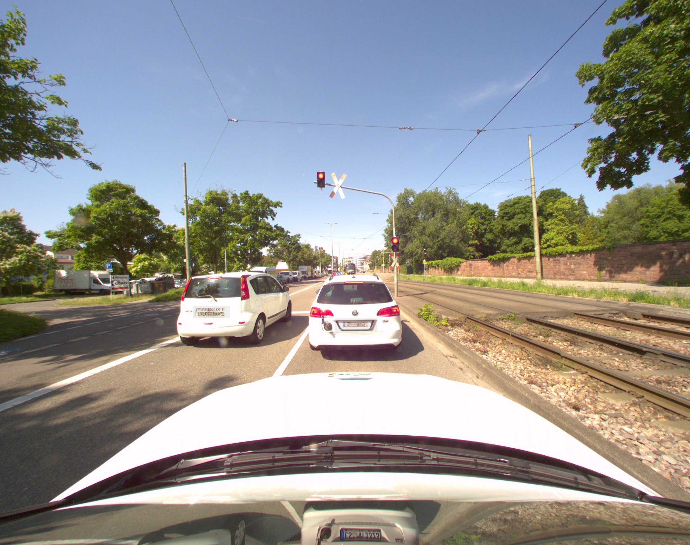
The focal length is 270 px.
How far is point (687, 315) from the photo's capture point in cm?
684

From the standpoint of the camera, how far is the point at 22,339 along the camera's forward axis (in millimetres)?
8192

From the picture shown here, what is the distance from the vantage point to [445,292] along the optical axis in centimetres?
1515

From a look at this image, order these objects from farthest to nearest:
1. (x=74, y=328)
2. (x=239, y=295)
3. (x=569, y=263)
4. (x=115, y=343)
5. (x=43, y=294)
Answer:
(x=43, y=294)
(x=569, y=263)
(x=74, y=328)
(x=115, y=343)
(x=239, y=295)

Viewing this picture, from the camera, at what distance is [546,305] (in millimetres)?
8999

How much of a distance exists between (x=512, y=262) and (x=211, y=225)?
1088 inches

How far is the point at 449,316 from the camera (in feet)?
25.1

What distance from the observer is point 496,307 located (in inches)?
353

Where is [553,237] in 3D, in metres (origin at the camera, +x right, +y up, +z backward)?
(51.52, 8.65, -66.33)

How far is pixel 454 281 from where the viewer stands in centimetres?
2174

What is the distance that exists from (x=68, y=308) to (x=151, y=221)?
8.90 meters

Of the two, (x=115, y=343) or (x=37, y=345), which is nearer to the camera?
(x=115, y=343)

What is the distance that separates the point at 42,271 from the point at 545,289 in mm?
46361

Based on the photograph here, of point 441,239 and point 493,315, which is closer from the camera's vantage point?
point 493,315

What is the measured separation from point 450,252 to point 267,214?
117 feet

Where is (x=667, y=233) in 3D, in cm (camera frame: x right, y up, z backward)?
(5728, 687, -4754)

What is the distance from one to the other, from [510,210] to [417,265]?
41.7m

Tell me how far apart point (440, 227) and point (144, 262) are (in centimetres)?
5415

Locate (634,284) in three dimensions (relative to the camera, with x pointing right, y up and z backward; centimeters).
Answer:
(1415, -57, -1312)

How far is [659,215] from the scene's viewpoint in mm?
50134

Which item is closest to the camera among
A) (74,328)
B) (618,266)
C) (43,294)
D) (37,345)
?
(37,345)

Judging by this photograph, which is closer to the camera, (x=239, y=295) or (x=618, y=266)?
(x=239, y=295)

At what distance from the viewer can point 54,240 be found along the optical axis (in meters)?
20.8
